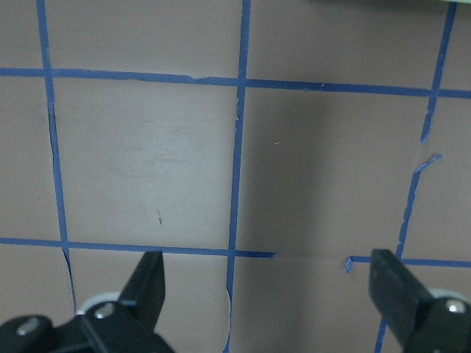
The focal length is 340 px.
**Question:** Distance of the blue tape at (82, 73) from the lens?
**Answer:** 421 millimetres

